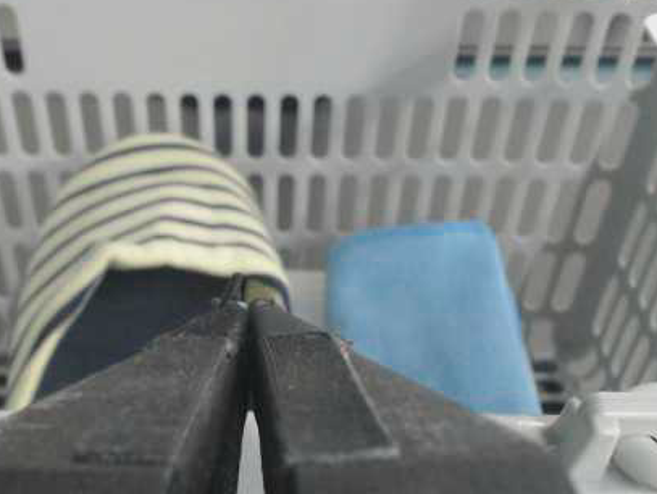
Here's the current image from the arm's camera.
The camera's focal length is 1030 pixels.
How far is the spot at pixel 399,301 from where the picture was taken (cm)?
43.5
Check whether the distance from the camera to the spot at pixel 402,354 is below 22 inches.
Yes
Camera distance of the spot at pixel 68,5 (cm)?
41.7
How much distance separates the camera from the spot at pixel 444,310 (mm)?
427
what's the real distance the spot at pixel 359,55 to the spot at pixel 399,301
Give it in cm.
10.7
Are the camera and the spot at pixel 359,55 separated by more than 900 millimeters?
No
